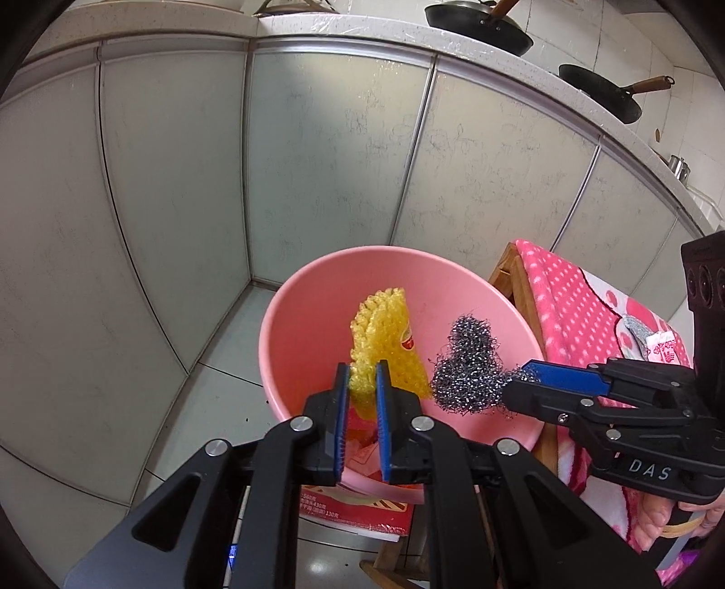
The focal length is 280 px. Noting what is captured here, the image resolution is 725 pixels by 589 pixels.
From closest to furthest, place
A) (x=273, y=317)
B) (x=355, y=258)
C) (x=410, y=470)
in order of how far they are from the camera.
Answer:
(x=410, y=470) → (x=273, y=317) → (x=355, y=258)

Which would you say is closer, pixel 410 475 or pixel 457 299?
pixel 410 475

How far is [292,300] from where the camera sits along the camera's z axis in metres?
0.204

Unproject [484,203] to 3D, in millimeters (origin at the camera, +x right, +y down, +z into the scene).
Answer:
(257, -203, 530)

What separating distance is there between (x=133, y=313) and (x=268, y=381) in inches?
14.49

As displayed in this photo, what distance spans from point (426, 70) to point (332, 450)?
563mm

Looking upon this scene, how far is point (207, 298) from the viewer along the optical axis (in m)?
0.572

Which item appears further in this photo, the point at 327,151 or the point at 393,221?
the point at 393,221

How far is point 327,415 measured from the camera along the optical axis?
0.086 m

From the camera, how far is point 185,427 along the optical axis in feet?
1.603

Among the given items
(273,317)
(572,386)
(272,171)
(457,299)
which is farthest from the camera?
(272,171)

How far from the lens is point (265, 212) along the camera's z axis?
63.7 cm

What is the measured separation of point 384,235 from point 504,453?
59.8 cm

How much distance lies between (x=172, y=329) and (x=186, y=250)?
0.156 metres

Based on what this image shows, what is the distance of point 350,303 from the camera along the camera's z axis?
280 millimetres

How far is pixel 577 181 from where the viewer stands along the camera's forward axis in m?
0.433

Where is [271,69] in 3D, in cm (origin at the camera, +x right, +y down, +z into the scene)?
(-18.7, -46.5, 39.8)

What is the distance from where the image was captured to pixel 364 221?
0.612 metres

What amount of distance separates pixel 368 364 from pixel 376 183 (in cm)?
50.7

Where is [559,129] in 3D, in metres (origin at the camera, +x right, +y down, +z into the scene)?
(0.394, -0.340, 0.376)

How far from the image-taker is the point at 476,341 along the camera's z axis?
16.1 cm

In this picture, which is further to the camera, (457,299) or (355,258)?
(457,299)

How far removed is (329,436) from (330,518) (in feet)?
0.949
